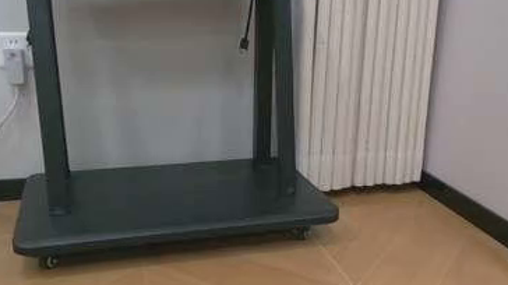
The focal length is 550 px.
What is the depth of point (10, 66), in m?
1.322
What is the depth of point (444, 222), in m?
1.414
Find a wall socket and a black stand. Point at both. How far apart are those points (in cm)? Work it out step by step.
Wall socket: at (3, 38), depth ≈ 131.8 cm
Black stand: at (81, 211), depth ≈ 119.9 cm
Offset across the image ≈ 47.9 cm
Depth offset = 131.8 - 119.9 = 11.9 cm
Distance = √(offset across the image² + depth offset²) = √(47.9² + 11.9²) = 49.4 cm
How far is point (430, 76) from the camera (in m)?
1.489
